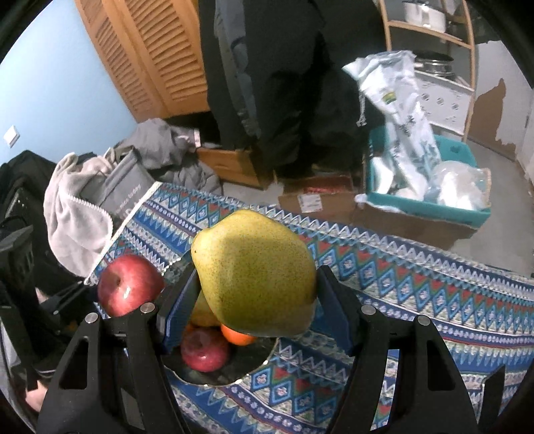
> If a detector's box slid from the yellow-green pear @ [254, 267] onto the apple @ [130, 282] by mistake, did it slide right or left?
left
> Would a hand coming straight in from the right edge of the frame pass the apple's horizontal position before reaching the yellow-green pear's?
no
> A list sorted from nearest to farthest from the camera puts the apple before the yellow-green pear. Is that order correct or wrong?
wrong
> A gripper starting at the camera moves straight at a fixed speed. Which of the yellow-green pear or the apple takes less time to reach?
the yellow-green pear
